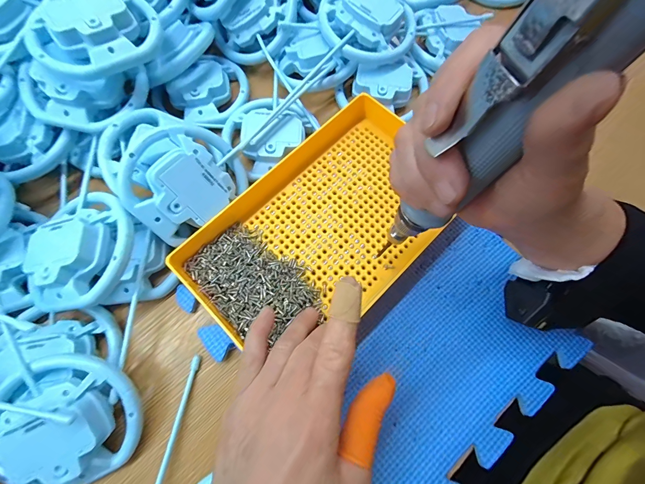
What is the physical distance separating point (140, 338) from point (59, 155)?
0.196m

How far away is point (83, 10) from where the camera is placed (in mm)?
247

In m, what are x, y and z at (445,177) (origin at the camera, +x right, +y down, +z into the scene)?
(0.055, -0.029, 0.136)

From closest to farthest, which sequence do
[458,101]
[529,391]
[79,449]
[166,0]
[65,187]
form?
1. [458,101]
2. [79,449]
3. [529,391]
4. [65,187]
5. [166,0]

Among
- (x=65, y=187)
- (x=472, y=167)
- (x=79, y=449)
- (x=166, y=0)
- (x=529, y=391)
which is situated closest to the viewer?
(x=472, y=167)

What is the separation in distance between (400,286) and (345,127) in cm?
16.9

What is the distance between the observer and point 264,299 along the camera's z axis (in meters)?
0.246

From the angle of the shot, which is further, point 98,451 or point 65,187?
point 65,187

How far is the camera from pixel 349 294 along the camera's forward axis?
0.565 feet

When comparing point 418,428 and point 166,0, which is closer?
point 418,428

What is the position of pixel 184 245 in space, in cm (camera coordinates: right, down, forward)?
(-11.9, 0.3, 26.1)

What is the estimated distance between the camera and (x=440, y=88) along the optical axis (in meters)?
0.120

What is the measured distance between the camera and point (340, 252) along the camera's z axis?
275mm

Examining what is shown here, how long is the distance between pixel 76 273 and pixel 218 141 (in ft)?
0.513

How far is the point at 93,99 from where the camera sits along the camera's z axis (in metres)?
0.276

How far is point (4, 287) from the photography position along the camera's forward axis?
256 mm

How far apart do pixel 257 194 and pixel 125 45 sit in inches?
6.41

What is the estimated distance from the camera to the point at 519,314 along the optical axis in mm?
229

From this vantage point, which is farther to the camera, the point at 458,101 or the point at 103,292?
the point at 103,292

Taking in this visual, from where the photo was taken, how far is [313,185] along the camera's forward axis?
0.982 ft

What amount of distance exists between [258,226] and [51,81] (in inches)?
8.47

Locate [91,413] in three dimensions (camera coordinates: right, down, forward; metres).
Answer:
(-0.166, 0.123, 0.217)

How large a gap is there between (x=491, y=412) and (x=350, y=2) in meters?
0.403
